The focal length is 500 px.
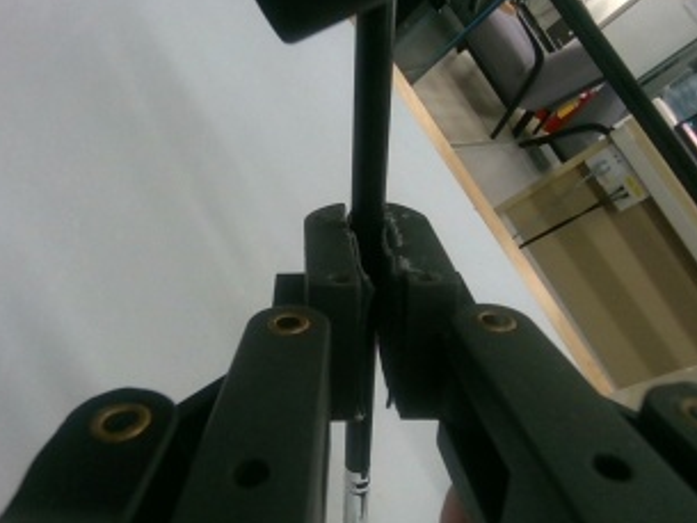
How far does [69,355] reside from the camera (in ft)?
0.462

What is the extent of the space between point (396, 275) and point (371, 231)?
0.63 inches

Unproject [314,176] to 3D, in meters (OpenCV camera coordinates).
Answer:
(-0.019, -0.047, 0.276)

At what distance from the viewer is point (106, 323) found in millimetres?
153

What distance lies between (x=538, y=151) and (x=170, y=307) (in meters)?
4.157

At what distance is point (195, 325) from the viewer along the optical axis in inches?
6.91

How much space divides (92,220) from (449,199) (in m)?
0.279

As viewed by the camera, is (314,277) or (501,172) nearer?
(314,277)

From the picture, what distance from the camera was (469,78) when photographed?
3635mm

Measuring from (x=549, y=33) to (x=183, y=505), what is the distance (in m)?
4.020

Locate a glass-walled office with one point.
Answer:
(686, 92)

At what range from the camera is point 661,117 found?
3.234 feet

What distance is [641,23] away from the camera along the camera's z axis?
4.761 metres

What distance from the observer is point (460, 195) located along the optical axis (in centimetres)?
41.1

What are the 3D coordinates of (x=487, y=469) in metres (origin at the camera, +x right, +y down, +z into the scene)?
(0.019, 0.029, 0.070)

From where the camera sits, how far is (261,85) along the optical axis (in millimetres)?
284

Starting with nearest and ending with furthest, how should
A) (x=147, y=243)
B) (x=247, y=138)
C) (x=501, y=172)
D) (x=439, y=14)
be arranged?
1. (x=147, y=243)
2. (x=247, y=138)
3. (x=439, y=14)
4. (x=501, y=172)

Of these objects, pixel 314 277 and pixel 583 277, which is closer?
pixel 314 277
